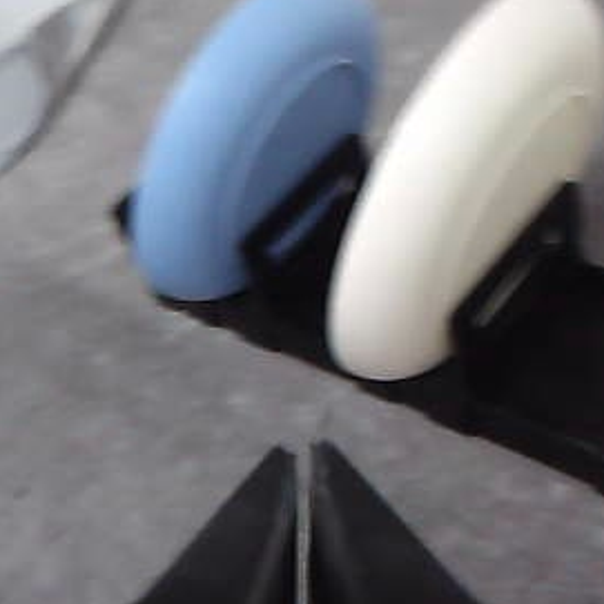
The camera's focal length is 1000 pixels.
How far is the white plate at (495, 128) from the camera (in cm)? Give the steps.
True size: about 18.2 cm
Opposite edges: (333, 354), (592, 0)
Size in pixels = sqrt((592 - 333)^2 + (354 - 0)^2) = 439 px
Depth = focal length * true size / size in pixels = 1000 * 18.2 / 439 = 41.5 cm
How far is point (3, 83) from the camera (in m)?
0.953
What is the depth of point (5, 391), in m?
0.612
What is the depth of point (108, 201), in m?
0.744
